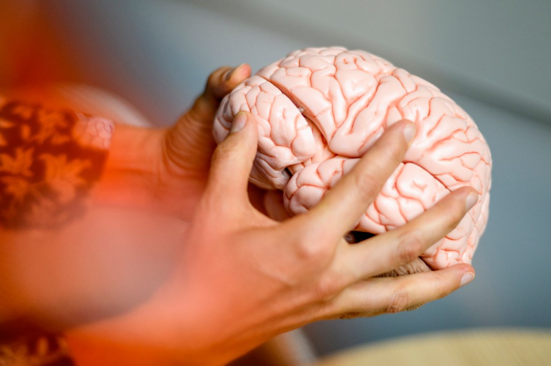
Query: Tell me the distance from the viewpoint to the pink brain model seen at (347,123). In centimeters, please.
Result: 33.1 cm
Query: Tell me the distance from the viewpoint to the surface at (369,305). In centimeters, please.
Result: 33.2 cm
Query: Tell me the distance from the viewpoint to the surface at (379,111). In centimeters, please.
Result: 32.9 cm
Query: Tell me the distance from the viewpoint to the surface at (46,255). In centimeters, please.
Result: 42.1 cm
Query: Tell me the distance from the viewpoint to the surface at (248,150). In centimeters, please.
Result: 31.7 cm
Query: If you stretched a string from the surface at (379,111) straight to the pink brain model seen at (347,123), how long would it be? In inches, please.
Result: 0.7 in
